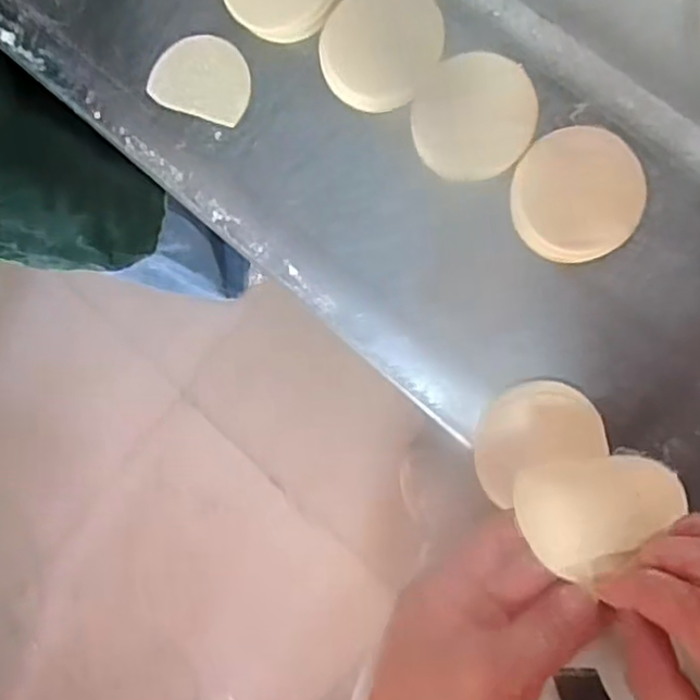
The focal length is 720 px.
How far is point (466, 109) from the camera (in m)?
0.497
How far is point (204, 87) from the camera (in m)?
0.560
